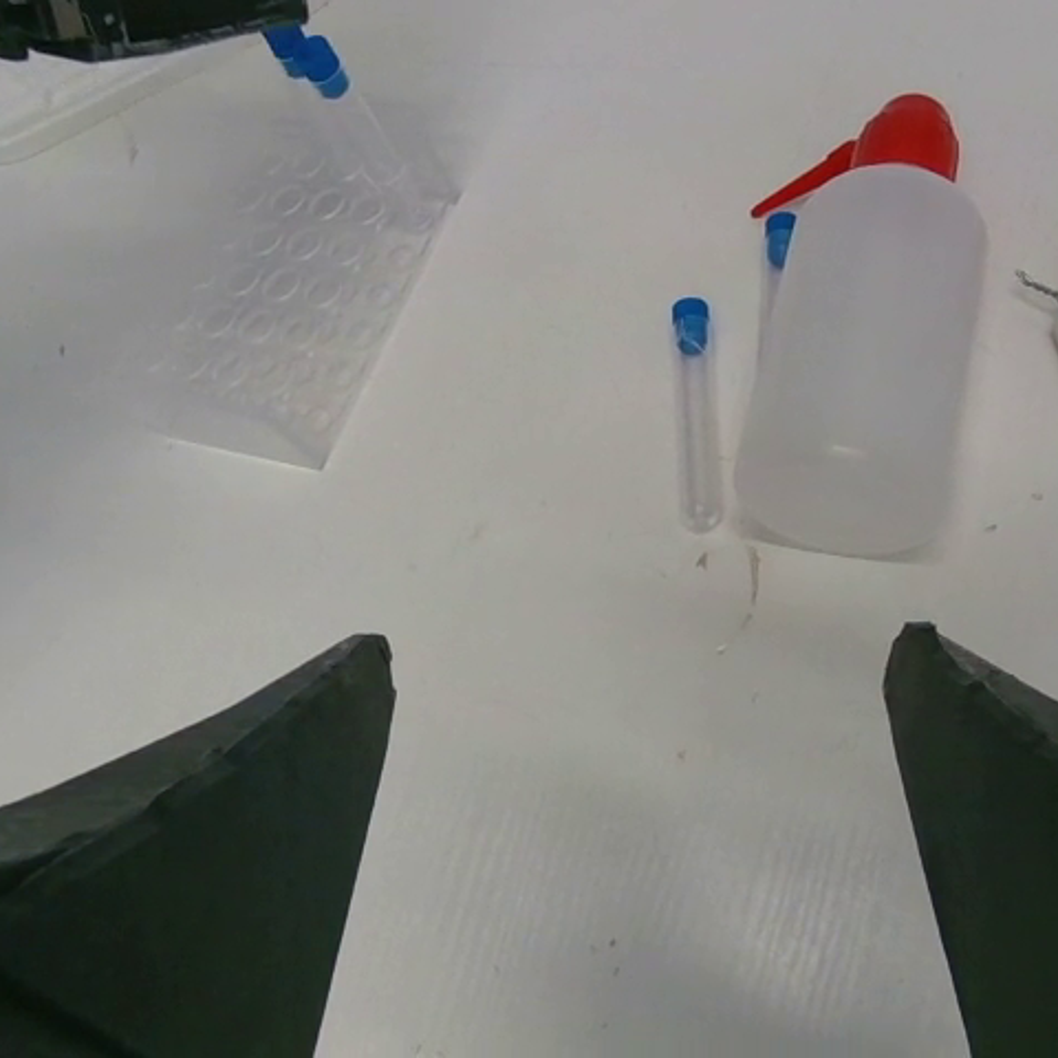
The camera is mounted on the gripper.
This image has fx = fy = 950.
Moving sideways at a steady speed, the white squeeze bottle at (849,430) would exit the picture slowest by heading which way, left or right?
left
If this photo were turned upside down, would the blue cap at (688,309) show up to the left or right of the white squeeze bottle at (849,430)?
right
